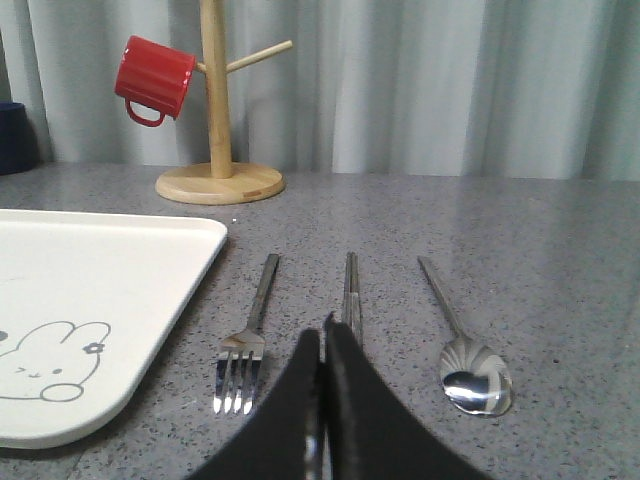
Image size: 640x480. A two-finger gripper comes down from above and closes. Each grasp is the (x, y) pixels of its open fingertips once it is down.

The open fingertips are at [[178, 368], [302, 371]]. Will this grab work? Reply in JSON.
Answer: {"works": true}

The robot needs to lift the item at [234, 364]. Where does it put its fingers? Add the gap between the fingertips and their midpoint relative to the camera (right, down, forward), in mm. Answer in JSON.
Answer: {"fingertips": [[199, 367], [282, 370]], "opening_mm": 45, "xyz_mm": [-41, 76, 266]}

